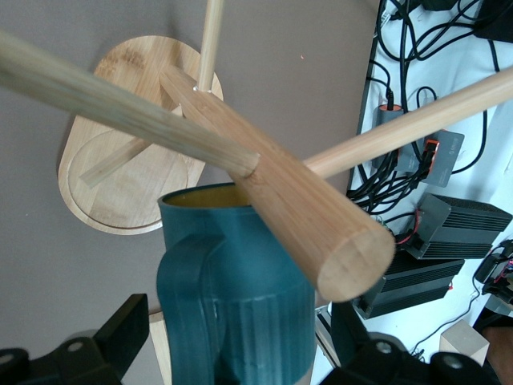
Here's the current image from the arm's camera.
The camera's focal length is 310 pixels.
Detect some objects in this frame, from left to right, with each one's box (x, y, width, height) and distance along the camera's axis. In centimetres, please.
wooden mug tree: [0, 33, 513, 269]; 7.5 cm
wooden board: [59, 36, 145, 199]; 34.5 cm
wooden block: [149, 312, 23, 73]; 45.4 cm
teal mug: [157, 184, 158, 201]; 13.1 cm
wooden block: [439, 320, 51, 46]; 98.4 cm

